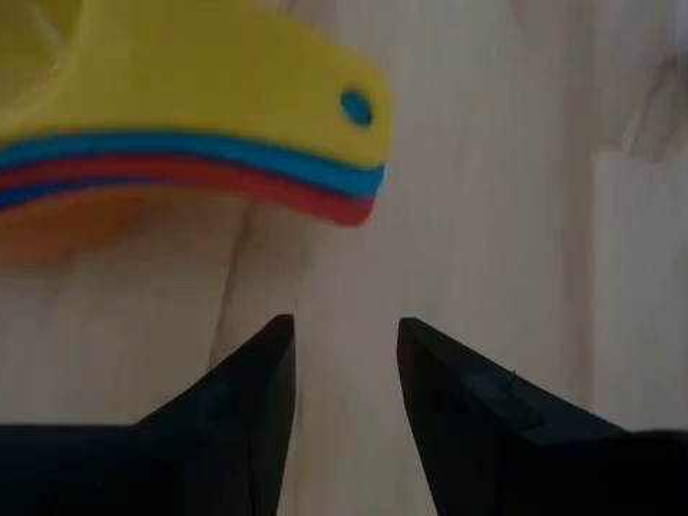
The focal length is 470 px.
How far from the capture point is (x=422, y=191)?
177 millimetres

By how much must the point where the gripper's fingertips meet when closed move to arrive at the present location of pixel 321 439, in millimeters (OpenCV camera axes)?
(-10, 37, 36)

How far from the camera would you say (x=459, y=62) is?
0.196 m

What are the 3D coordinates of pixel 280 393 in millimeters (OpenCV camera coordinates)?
(-11, 23, 77)

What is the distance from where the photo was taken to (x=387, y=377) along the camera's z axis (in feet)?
0.514

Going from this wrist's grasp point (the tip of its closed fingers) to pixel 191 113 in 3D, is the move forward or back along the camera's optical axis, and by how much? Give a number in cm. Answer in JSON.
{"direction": "back", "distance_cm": 1.9}

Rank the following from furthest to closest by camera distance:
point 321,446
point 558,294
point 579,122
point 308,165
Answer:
1. point 579,122
2. point 558,294
3. point 321,446
4. point 308,165

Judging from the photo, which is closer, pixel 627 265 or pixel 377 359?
pixel 377 359

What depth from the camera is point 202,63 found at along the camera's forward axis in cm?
9.4

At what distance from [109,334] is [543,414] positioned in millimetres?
121

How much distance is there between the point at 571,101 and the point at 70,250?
0.206 metres

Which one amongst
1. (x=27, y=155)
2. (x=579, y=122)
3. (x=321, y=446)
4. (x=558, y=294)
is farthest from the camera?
(x=579, y=122)

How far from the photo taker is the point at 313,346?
152mm

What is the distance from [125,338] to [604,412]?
6.71 inches

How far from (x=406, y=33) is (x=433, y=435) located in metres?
0.163

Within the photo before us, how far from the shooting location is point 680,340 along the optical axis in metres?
0.193

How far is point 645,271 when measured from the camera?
19.7cm

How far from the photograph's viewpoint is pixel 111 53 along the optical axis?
0.284ft

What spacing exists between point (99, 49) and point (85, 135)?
17mm

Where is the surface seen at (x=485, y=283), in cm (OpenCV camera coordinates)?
(5.2, 0.9, 17.5)

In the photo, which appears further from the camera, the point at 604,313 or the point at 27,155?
the point at 604,313

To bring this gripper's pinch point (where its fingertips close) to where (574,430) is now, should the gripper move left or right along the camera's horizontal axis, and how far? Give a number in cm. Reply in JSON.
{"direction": "right", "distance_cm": 2.7}

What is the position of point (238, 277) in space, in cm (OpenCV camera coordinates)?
(-3.5, 0.6, 15.0)

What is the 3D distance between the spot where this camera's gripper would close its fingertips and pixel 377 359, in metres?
0.050

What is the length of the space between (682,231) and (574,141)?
0.061 metres

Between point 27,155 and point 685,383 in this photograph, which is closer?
point 27,155

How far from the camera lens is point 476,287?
174 millimetres
